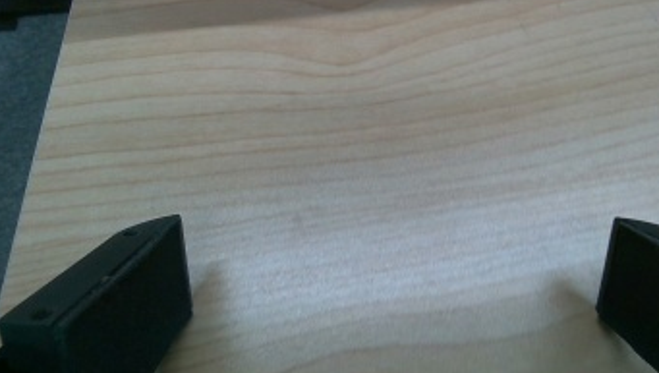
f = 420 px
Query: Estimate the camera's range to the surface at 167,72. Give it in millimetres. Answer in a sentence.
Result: From the lens, the surface at 167,72 is about 133 mm away.
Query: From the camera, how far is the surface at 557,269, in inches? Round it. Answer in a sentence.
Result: From the viewpoint of this photo, the surface at 557,269 is 4 in away.
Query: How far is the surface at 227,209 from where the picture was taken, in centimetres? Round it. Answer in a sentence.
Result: The surface at 227,209 sits 11 cm from the camera.
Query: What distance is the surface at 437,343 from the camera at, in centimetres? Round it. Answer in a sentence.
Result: Relative to the camera, the surface at 437,343 sits at a depth of 9 cm.
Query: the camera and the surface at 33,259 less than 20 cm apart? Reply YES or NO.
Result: YES
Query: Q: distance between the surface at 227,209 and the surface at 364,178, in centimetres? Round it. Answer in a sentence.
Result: Going straight from the surface at 227,209 to the surface at 364,178 covers 4 cm.
